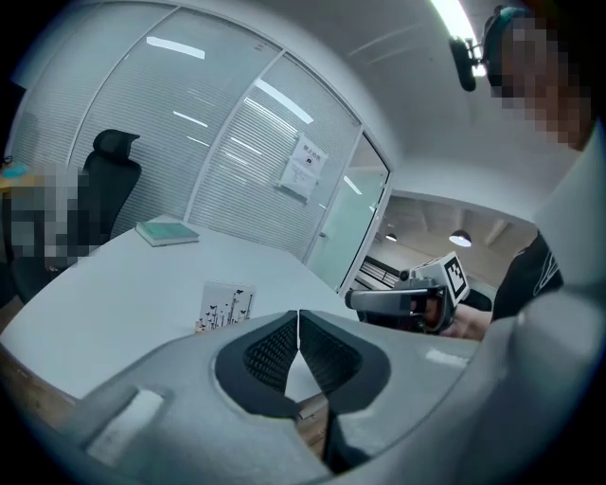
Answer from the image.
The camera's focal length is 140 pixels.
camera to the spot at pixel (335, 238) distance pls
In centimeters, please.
I'd estimate 225.1 centimeters.
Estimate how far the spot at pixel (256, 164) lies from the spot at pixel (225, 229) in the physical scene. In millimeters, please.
I get 534 millimeters.
